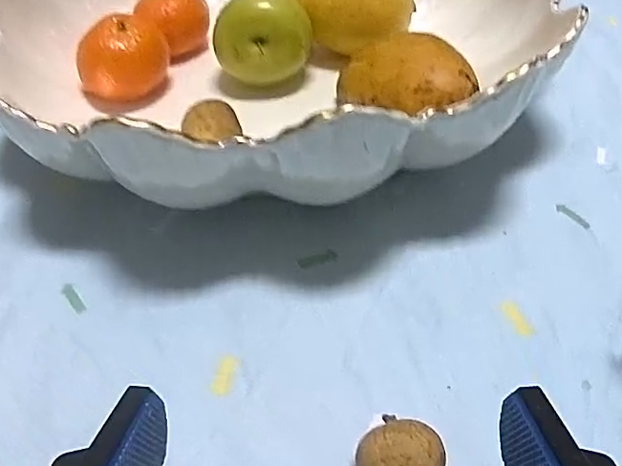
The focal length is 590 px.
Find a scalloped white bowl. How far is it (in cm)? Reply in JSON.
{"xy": [315, 152], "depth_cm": 16.4}
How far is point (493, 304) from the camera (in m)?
0.191
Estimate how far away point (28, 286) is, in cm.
20.0
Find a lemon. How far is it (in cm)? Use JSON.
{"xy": [357, 1], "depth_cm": 26.6}
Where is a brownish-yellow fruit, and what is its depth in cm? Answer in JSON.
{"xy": [411, 74], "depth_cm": 21.5}
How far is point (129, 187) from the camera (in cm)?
18.0
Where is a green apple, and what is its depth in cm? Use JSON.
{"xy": [262, 35], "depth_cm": 25.5}
